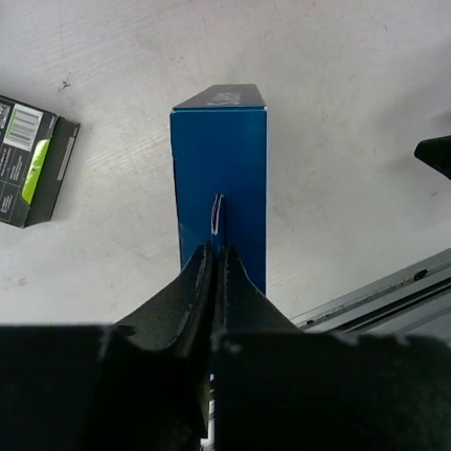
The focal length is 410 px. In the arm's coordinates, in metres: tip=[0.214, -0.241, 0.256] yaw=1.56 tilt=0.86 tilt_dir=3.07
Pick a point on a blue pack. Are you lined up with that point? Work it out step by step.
Blue pack: pixel (220, 126)
Spot straight below the gripper: (215, 215)
Gap right in the image ≈ 0.000 m
Gap up in the image ≈ 0.046 m
Image right, in the arm's axes = (cos(yaw), sin(yaw)) = (cos(1.56), sin(1.56)) = (0.011, 1.000)
Image up, in the arm's axes = (-sin(yaw), cos(yaw)) = (-1.000, 0.011)
Move = gap right * image right + gap up * image up = 0.000 * (0.011, 1.000) + 0.046 * (-1.000, 0.011) = (-0.046, 0.001) m
Target = tip + move = (0.214, -0.241) + (-0.046, 0.001) = (0.168, -0.240) m
Length of the move = sqrt((-0.046)^2 + 0.001^2) = 0.046 m
Lined up (within 0.02 m)? 0.046 >= 0.02, so no
